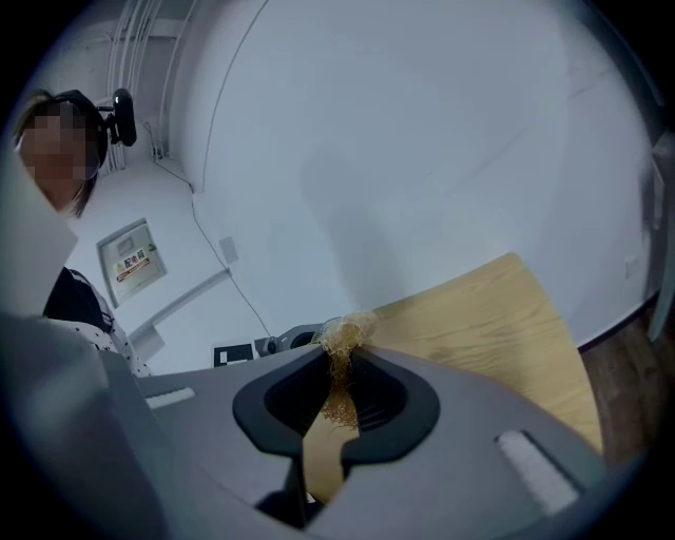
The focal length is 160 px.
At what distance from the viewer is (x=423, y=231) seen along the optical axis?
0.436 m

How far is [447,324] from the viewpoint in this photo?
0.328 metres

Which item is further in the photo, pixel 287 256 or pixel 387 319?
pixel 287 256

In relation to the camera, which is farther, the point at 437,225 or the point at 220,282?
the point at 220,282

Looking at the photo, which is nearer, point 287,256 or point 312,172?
point 312,172

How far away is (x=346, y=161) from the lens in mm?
443

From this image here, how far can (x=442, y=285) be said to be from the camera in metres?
0.468

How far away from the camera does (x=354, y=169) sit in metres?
0.444

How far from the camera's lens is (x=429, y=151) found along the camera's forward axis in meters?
0.324

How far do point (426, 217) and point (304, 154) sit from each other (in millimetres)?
459

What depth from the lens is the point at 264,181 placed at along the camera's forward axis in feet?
2.097

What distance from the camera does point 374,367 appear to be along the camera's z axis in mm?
76

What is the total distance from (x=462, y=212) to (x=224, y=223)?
133.8 cm

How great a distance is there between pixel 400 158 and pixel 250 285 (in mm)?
1229

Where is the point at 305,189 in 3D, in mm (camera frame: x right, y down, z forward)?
(-125, -289, 563)

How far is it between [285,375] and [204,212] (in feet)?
4.884

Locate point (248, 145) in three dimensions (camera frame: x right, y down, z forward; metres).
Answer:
(-0.416, -0.559, 0.576)

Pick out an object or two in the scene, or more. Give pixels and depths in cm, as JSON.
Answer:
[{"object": "sponge", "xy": [341, 363], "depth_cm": 9.5}]
